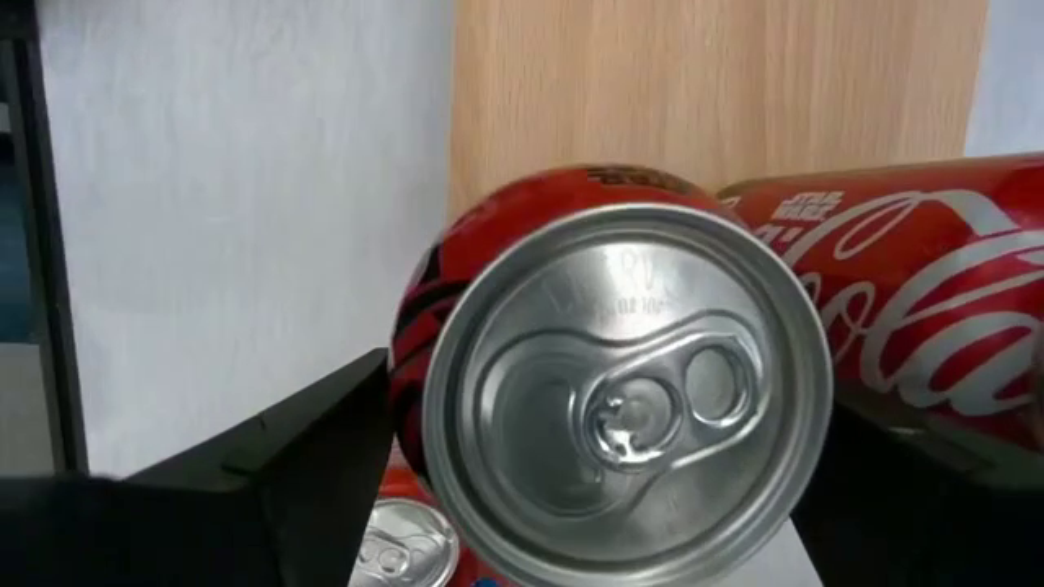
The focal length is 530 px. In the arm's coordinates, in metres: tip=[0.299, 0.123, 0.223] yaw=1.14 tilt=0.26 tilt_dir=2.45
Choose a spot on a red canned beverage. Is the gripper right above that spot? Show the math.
Red canned beverage: pixel (628, 383)
Going straight down, the gripper lands at: (570, 384)
Gap right in the image ≈ 0.002 m
Gap up in the image ≈ 0.010 m
Image right, in the arm's axes = (cos(yaw), sin(yaw)) = (cos(1.14), sin(1.14)) = (0.418, 0.909)
Image up, in the arm's axes = (-sin(yaw), cos(yaw)) = (-0.909, 0.418)
Move = gap right · image right + gap up · image up = 0.002 · (0.418, 0.909) + 0.010 · (-0.909, 0.418) = (-0.008, 0.006) m
Goal = tip + move = (0.299, 0.123) + (-0.008, 0.006) = (0.291, 0.129) m
Length of the move = √((-0.008)² + 0.006²) = 0.010 m
Lined up (within 0.02 m)? 0.010 < 0.02, so yes
